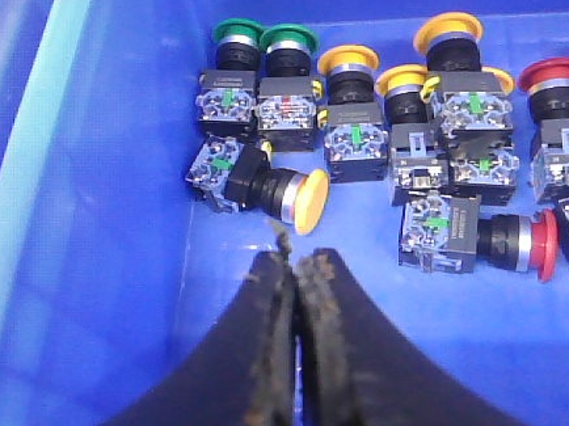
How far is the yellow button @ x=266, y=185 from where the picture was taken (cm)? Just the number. 35.7
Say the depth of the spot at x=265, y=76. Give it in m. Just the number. 0.407
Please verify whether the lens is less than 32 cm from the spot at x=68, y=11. yes
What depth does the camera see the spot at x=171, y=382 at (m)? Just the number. 0.076
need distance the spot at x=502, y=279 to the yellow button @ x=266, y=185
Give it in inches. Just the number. 5.3
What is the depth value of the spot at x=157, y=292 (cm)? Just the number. 32.8
